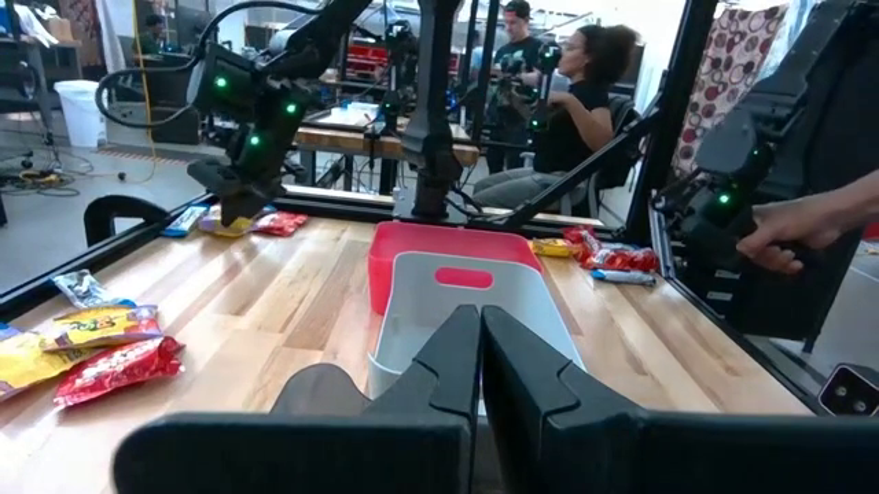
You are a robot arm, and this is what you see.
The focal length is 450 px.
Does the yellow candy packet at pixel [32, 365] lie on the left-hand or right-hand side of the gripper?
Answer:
left
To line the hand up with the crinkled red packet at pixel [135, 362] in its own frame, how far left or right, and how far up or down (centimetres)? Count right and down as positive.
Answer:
(-24.3, 13.8)
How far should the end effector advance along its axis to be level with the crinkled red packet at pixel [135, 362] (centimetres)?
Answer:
18.7
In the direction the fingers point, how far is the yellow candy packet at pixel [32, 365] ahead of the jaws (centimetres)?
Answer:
17.7
